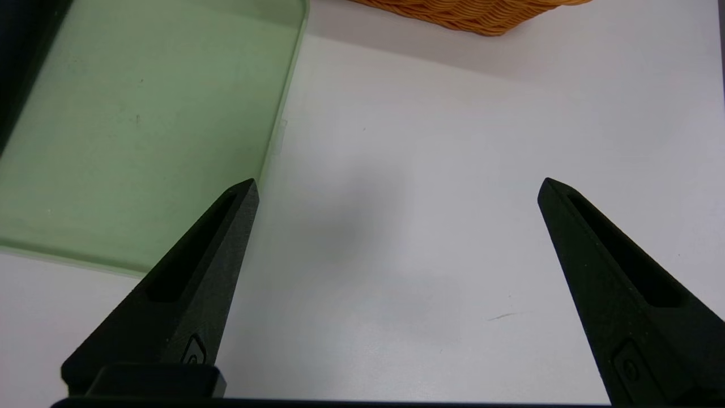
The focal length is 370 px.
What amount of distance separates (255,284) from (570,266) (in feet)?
0.722

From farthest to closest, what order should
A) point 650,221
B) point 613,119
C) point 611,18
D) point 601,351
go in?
1. point 611,18
2. point 613,119
3. point 650,221
4. point 601,351

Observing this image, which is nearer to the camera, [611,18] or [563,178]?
[563,178]

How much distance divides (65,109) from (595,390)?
0.457 meters

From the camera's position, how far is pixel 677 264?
1.013 feet

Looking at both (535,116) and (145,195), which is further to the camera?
(535,116)

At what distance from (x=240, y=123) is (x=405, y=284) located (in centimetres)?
18.1

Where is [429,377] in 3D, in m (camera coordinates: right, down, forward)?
(0.046, 0.123, 0.264)

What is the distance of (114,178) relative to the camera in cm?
27.1

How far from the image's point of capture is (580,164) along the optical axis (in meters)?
0.322

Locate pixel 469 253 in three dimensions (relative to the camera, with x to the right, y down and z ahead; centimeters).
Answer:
(8.2, 3.7, 29.0)

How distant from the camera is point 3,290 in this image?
24.6 centimetres

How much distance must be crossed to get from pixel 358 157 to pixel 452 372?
0.178 metres

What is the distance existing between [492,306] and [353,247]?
11.6cm

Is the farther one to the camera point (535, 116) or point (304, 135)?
point (535, 116)

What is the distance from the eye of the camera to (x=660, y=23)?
0.373m

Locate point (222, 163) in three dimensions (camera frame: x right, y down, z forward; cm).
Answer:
(-11.0, -3.3, 28.3)

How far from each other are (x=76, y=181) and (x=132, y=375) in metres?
0.281

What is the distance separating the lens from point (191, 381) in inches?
2.12

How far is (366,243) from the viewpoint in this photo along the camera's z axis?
0.927 feet

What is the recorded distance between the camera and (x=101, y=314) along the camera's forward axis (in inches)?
9.84

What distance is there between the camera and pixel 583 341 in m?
0.283

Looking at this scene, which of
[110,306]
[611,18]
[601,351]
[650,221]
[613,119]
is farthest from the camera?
[611,18]
